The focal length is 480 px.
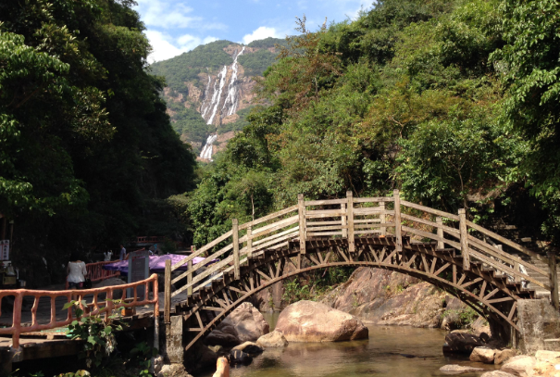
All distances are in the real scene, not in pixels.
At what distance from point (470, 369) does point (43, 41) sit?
16488mm

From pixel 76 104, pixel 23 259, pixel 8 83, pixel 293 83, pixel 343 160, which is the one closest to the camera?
pixel 8 83

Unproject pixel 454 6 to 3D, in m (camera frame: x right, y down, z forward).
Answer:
(11.85, -12.35, 32.62)

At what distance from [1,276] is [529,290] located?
1437cm

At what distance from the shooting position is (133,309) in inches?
475

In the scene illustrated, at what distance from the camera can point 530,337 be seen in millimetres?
12117

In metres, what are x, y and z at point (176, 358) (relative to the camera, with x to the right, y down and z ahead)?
(-2.76, 4.53, 12.75)

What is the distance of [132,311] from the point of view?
469 inches

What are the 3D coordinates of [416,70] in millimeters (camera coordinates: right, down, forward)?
(7795, -6689, 27266)

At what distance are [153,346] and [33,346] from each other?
4093 mm

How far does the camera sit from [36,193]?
46.6ft

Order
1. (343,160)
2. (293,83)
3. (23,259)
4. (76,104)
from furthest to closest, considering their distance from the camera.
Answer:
(293,83), (343,160), (23,259), (76,104)

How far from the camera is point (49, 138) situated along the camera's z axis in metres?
16.0

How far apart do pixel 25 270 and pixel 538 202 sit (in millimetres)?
20862

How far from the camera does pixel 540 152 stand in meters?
11.2

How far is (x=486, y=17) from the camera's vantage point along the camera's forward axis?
23891mm

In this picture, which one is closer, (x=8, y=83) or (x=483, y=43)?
(x=8, y=83)

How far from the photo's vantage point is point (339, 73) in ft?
115

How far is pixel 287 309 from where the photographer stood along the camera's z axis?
18.8 meters

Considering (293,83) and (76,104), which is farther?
(293,83)

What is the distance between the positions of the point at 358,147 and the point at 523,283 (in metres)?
11.8

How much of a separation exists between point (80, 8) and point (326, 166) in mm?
13731
